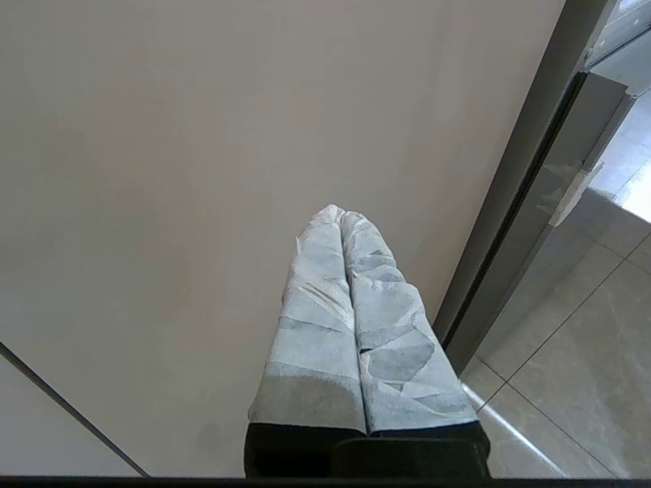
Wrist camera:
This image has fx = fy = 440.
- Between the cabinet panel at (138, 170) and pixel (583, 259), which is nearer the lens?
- The cabinet panel at (138, 170), it seems.
